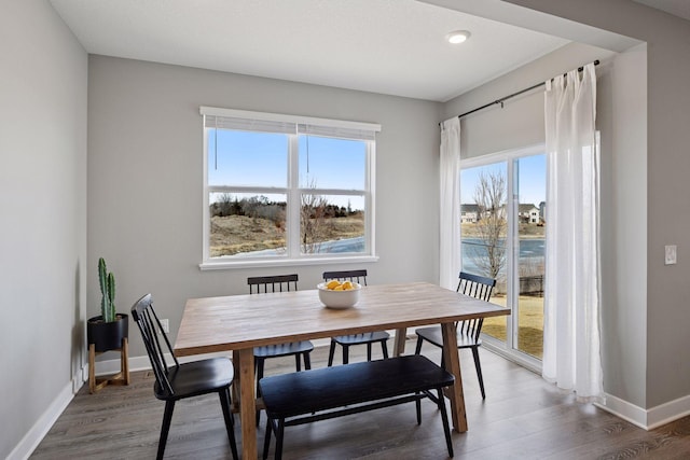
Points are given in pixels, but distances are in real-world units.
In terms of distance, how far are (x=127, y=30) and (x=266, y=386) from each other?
2.69m

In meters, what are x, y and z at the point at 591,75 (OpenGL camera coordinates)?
(1.70, 1.07, -2.61)

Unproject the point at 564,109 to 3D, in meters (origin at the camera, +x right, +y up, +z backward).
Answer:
(1.63, 0.90, -2.80)

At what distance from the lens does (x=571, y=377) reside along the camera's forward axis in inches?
109

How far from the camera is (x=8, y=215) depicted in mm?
1945

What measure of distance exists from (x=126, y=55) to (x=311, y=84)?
64.4 inches

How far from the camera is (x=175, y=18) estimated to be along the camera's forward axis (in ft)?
8.55

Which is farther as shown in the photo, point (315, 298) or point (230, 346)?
point (315, 298)

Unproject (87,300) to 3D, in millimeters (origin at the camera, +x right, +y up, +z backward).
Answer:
(-2168, -591, -3182)

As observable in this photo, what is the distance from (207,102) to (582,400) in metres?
3.86

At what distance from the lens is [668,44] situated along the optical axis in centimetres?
243

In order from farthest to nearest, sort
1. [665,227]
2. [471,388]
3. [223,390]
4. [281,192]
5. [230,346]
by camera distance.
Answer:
[281,192] > [471,388] > [665,227] > [223,390] > [230,346]

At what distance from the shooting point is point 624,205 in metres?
2.48

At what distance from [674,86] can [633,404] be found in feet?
6.84

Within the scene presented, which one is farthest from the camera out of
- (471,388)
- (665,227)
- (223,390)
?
(471,388)

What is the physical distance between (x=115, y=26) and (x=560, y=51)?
11.0 ft

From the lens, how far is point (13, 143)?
1.98 meters

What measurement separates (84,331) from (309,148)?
8.46 ft

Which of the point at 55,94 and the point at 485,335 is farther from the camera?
the point at 485,335

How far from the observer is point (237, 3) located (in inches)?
95.3

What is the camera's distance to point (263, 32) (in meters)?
2.80

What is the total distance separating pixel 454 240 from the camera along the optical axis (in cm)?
408

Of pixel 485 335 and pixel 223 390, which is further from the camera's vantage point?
pixel 485 335
